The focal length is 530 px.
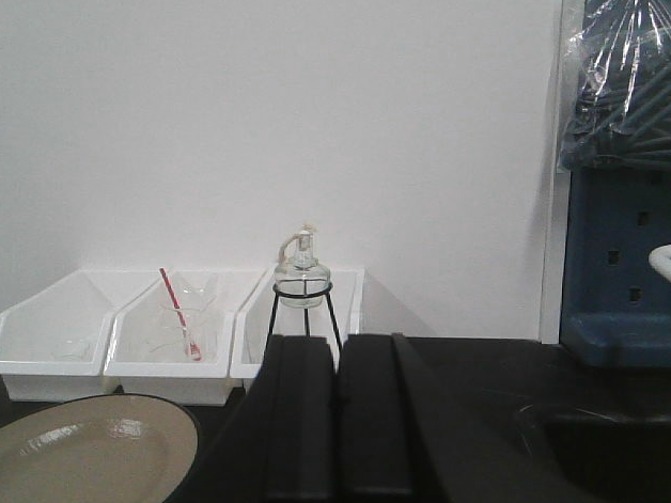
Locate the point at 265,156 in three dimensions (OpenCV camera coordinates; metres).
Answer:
(-0.106, -0.145, 0.802)

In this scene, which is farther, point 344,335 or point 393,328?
point 393,328

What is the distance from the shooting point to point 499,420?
0.63m

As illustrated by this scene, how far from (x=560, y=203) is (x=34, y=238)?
827 mm

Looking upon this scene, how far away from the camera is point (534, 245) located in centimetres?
79.6

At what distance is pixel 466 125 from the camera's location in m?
0.76

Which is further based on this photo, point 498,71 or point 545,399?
point 498,71

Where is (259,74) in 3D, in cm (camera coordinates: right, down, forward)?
(-11.2, -26.1, 77.0)

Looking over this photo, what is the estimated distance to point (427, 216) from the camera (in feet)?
2.63

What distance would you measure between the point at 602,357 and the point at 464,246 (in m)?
0.24

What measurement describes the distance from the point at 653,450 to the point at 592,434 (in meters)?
0.09

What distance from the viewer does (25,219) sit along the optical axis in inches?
34.03

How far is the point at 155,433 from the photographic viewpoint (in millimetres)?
528

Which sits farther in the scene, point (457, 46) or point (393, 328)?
point (393, 328)

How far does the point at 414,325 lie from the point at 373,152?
28.5 cm

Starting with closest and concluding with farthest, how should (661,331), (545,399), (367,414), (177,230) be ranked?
(367,414) < (545,399) < (661,331) < (177,230)

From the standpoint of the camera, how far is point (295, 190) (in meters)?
0.81

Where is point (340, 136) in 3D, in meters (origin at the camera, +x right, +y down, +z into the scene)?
(0.008, -0.172, 0.783)

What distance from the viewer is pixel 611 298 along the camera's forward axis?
2.544 feet

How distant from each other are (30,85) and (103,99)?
4.52 inches

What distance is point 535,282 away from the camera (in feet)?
2.66

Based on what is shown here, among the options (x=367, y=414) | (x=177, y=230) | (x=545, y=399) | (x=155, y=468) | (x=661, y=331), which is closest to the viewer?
(x=367, y=414)

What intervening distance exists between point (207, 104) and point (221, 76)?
4.6 cm
